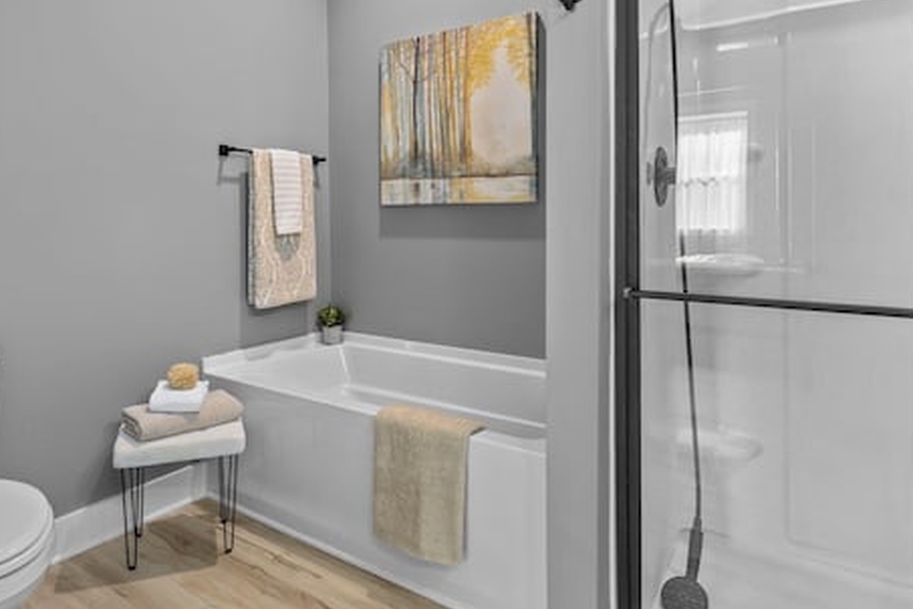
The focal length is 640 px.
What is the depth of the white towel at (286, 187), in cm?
294.7
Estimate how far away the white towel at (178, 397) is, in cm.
220.3
